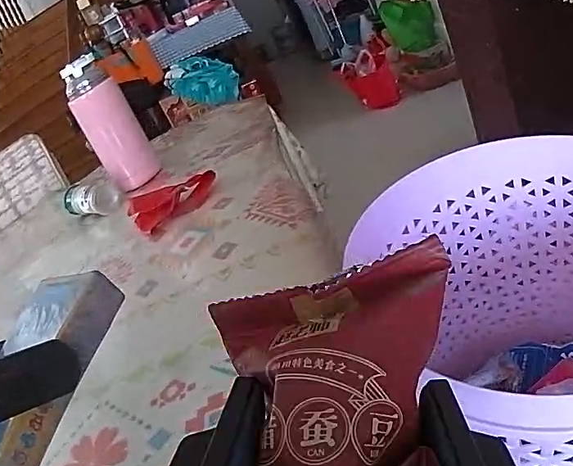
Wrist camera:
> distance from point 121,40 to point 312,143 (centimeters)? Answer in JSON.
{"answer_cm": 143}
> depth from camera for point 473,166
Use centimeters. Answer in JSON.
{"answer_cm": 31}
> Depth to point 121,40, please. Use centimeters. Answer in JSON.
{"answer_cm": 291}
